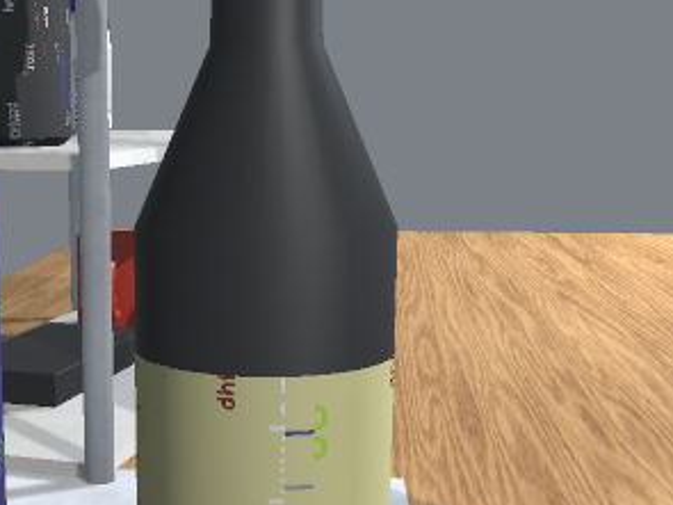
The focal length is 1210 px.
Is the distance from the camera to the jar at pixel (12, 39) smaller than the distance from the camera to pixel (336, 108)?
no
I'm trying to figure out if pixel (1, 435) or the bottle at pixel (270, 380) is closer to the camera. Which?
The nearer one is the bottle at pixel (270, 380).
Range to pixel (315, 119)? In inches, please.
I'd say 12.9 inches.
Does the gap between the lens and pixel (375, 321) exceed 20 inches?
no
How far does the camera sit from pixel (224, 398)? In inches, please.
The depth is 12.6 inches.
